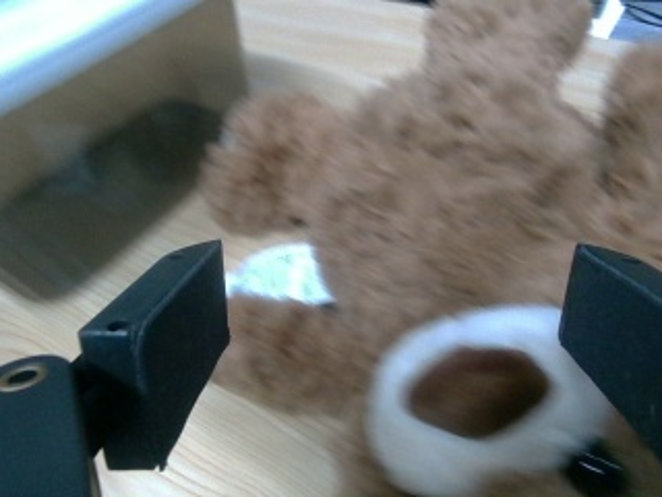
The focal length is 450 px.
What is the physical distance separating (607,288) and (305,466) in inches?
6.22

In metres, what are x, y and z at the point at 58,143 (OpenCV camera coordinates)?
(-0.146, -0.056, 0.247)

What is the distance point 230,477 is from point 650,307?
7.20 inches

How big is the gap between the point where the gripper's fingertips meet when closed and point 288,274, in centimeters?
11.7

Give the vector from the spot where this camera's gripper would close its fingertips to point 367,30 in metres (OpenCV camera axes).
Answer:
(0.023, -0.225, 0.335)

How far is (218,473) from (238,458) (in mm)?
10

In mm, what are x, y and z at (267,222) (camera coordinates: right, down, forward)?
(-39, -16, 287)

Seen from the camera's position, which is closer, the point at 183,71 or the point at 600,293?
the point at 600,293

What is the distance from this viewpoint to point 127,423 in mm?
69

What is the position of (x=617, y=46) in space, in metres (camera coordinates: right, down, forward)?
(0.252, -0.178, 0.383)

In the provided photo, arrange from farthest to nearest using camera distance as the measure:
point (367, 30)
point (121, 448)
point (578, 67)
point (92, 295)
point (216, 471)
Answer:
point (367, 30), point (578, 67), point (92, 295), point (216, 471), point (121, 448)

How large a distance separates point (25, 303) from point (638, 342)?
0.31 meters

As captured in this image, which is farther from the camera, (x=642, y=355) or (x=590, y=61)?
(x=590, y=61)

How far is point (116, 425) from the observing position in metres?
0.07

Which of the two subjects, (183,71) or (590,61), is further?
(590,61)

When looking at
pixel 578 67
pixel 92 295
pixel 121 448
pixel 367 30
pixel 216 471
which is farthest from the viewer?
pixel 367 30

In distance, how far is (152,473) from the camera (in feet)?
0.66

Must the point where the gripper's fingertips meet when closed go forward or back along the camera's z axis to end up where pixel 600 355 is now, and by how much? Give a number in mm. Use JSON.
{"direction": "back", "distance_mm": 28}

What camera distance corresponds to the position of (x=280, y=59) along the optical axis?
42.8 centimetres

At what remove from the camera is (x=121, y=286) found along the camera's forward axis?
274mm

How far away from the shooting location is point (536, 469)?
0.390 feet

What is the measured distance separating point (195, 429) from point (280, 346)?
0.06 meters

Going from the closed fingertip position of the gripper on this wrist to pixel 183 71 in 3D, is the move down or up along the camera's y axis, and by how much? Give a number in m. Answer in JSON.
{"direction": "up", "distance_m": 0.119}

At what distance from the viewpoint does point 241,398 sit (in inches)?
8.68

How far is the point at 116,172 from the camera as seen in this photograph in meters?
0.28

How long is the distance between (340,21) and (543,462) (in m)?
0.46

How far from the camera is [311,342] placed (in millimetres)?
206
